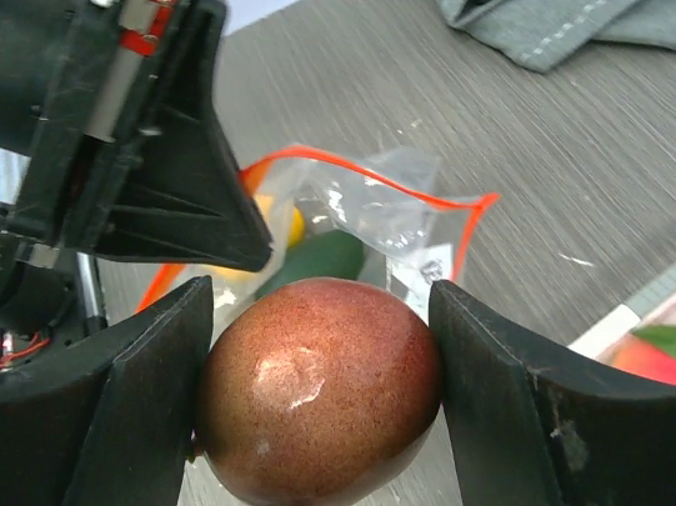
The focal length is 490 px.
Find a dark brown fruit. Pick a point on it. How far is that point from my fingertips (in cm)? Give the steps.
Where the fingertips would meet: pixel (319, 289), depth ≈ 14.9 cm
Dark brown fruit: pixel (321, 392), depth ≈ 10.4 cm
Forward = object depth - fingertip depth = 10.4 - 14.9 = -4.5 cm
Right of the fingertips ≈ 0.1 cm
Down from the fingertips ≈ 1.6 cm
Straight-line distance = sqrt(forward^2 + right^2 + down^2) = sqrt((-4.5)^2 + 0.1^2 + 1.6^2) = 4.8 cm
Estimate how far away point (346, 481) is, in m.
0.10
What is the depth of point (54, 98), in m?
0.13
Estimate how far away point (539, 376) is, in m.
0.07
